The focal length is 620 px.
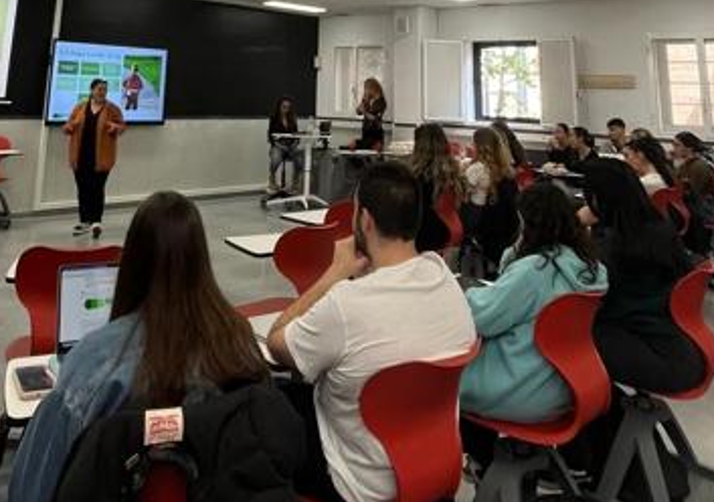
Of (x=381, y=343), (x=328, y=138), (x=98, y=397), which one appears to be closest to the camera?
(x=98, y=397)

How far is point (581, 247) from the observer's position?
7.49 ft

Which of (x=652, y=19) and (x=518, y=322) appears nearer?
(x=518, y=322)

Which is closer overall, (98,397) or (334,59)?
(98,397)

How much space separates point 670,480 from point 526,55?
7.93 m

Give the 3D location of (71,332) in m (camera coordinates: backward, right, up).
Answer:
(-1.94, -0.94, -0.27)

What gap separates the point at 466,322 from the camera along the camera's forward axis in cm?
178

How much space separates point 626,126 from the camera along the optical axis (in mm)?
8664

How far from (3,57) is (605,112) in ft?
26.0

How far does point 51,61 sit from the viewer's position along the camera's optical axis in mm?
7460

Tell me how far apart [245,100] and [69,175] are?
126 inches

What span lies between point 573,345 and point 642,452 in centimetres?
68

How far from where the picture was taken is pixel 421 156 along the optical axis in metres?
4.63

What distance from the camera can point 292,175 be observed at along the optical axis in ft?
33.4

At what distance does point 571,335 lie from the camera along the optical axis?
83.1 inches

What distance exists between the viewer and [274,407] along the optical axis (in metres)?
1.21

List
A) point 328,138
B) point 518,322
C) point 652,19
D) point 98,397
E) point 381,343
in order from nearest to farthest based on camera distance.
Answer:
point 98,397, point 381,343, point 518,322, point 652,19, point 328,138

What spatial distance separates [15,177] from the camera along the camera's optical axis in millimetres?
7456

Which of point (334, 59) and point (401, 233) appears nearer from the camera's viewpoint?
point (401, 233)

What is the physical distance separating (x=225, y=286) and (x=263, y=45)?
624 cm

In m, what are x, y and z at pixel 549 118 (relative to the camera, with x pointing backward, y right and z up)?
(-9.12, 2.69, 1.90)

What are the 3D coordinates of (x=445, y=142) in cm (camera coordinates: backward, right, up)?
(-469, 64, 81)

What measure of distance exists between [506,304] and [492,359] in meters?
0.20
